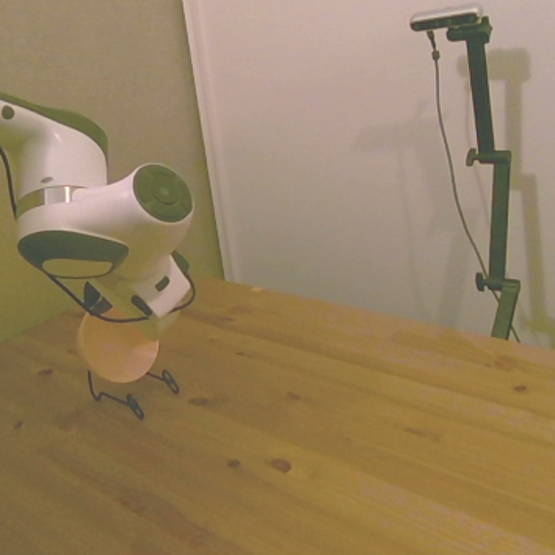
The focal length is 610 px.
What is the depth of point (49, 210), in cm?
60.2
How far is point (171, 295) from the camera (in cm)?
74.2
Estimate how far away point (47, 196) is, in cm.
61.0
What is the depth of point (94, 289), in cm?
82.9
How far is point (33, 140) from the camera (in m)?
0.64
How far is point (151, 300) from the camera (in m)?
0.72
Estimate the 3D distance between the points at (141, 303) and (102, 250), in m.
0.13
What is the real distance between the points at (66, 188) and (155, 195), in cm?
9.0
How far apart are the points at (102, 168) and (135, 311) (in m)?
0.21
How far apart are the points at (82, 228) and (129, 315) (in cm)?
22.8
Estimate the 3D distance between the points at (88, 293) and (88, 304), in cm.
2.8
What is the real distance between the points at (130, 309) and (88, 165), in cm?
22.7
